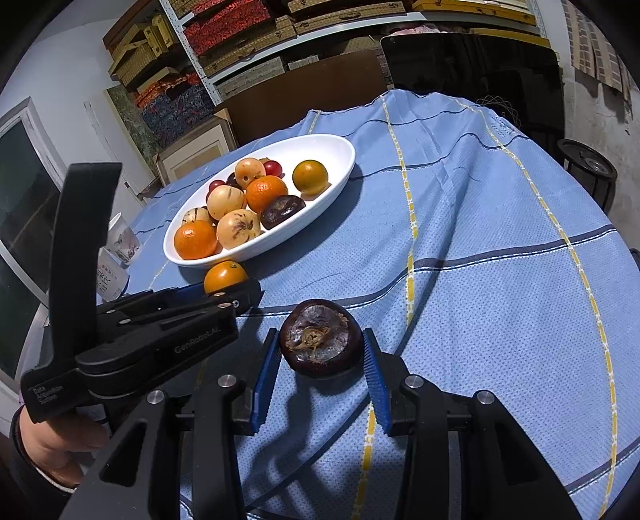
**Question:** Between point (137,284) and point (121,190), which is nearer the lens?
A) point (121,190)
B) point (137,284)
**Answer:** B

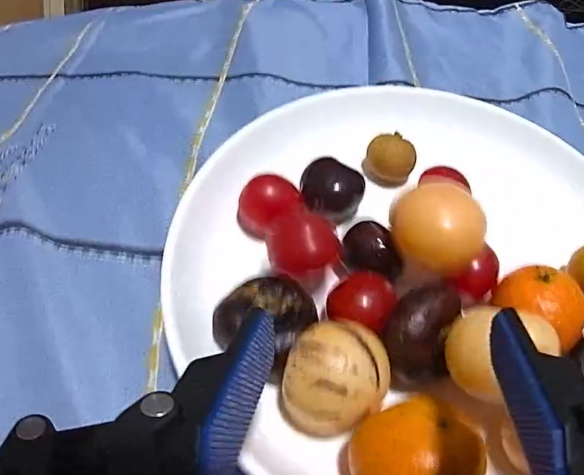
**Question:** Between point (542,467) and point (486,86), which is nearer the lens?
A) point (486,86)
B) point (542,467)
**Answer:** B

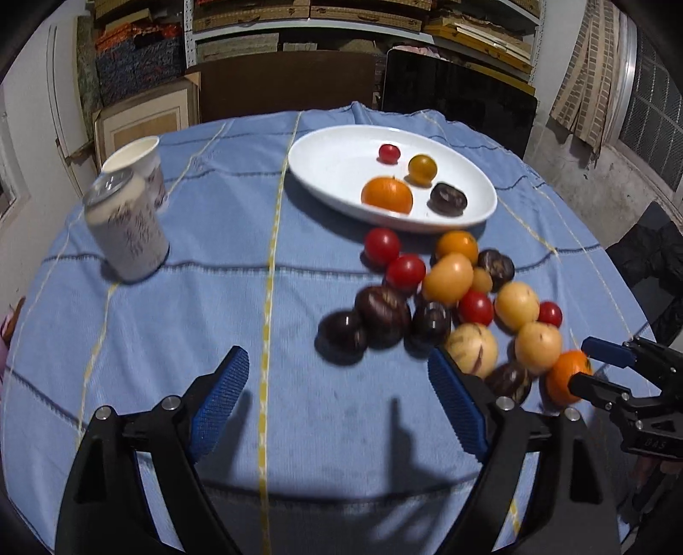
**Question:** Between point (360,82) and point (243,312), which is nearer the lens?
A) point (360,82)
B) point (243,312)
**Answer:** B

